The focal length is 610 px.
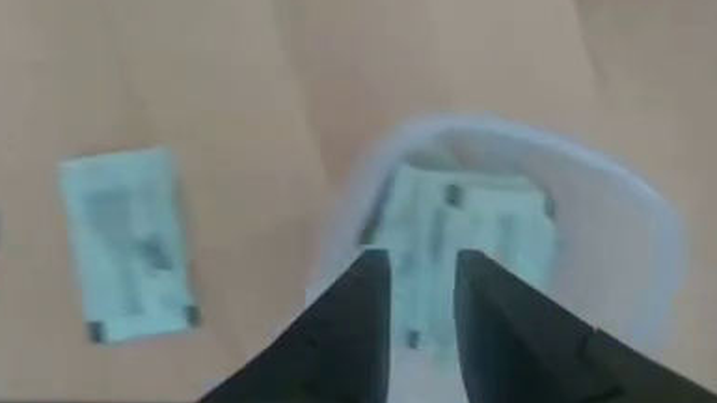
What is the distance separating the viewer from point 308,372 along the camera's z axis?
0.061 metres

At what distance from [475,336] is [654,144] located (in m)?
0.141

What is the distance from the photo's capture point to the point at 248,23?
0.179 meters

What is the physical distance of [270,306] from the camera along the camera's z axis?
197 mm

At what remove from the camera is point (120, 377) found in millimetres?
197

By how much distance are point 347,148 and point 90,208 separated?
0.265 ft

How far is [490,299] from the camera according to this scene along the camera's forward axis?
0.262 ft

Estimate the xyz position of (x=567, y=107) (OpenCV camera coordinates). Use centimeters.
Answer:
(6.7, -3.0, 19.2)

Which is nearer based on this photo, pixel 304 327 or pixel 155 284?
pixel 304 327

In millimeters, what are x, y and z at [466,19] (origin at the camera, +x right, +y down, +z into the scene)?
(33, -56, 184)

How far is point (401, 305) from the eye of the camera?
19.4 cm

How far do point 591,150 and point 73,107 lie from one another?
162 millimetres

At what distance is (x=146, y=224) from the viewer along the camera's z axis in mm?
189

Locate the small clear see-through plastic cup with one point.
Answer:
[609, 245]

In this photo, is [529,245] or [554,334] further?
[529,245]

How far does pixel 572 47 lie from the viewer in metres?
0.188

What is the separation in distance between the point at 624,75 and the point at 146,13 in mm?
149
